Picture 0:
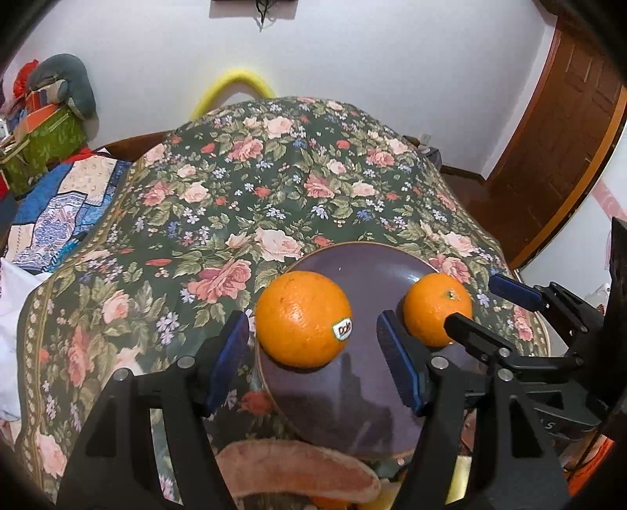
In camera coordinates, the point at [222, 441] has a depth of 0.12 m.
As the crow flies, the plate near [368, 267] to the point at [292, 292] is 0.11 m.
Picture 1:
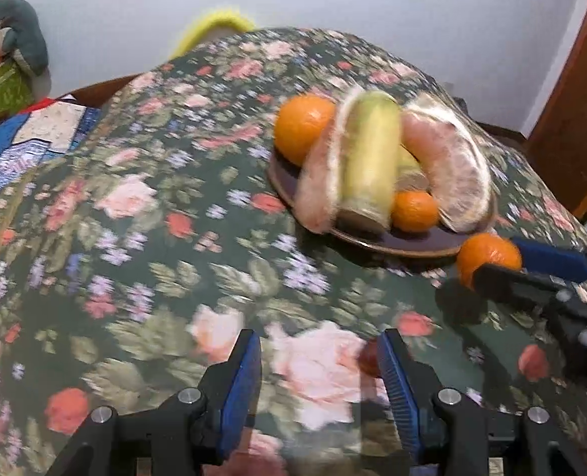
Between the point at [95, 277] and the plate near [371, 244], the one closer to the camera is the point at [95, 277].
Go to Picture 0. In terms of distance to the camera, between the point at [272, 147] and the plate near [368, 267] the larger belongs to the point at [272, 147].
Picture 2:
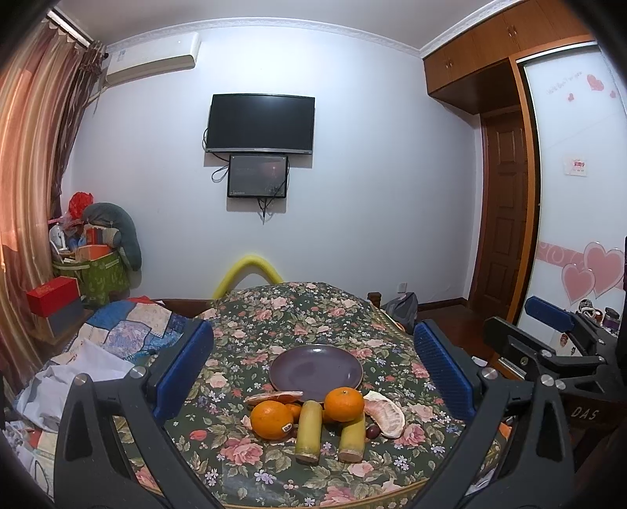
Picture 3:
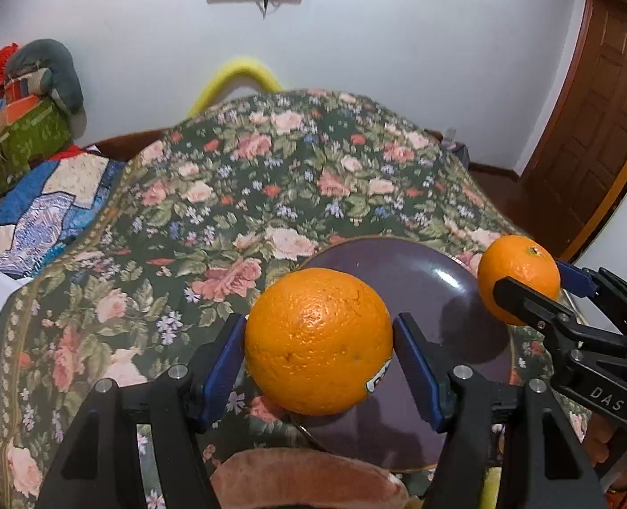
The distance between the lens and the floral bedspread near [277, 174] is 0.37 m.
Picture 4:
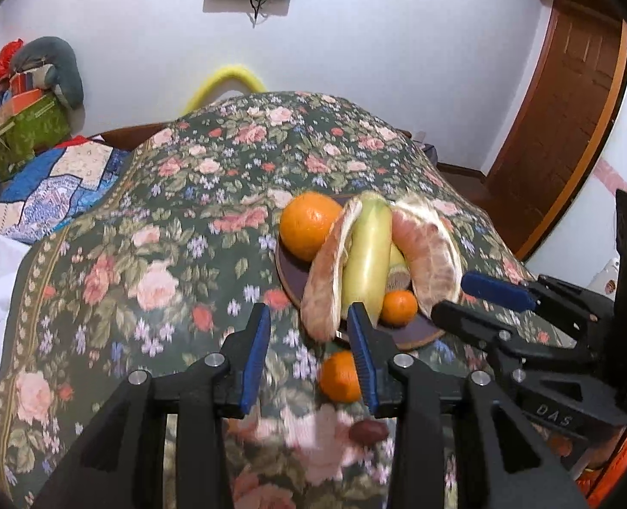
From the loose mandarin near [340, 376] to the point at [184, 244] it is 0.18 m.
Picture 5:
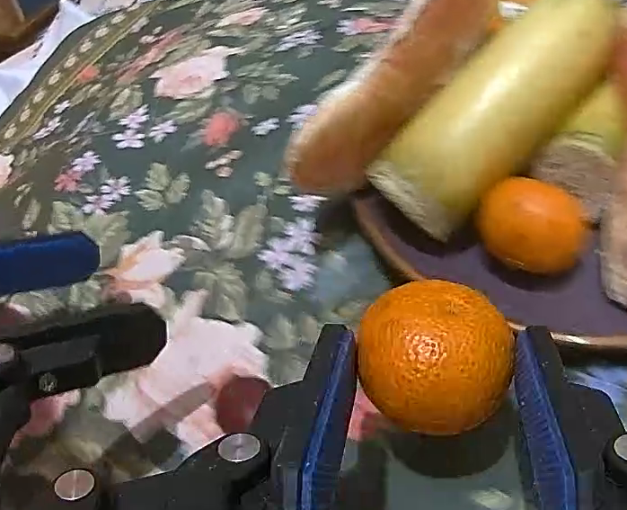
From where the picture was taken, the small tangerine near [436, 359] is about 0.11 m away.
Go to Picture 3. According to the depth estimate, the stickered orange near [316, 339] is 0.09 m from the camera.
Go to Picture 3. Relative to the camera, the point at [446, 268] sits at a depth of 0.23 m.
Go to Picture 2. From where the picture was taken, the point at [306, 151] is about 1.53 m away.
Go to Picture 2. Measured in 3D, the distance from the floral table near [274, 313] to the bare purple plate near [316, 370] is 0.33 m.
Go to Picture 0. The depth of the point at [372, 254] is 0.23 m.
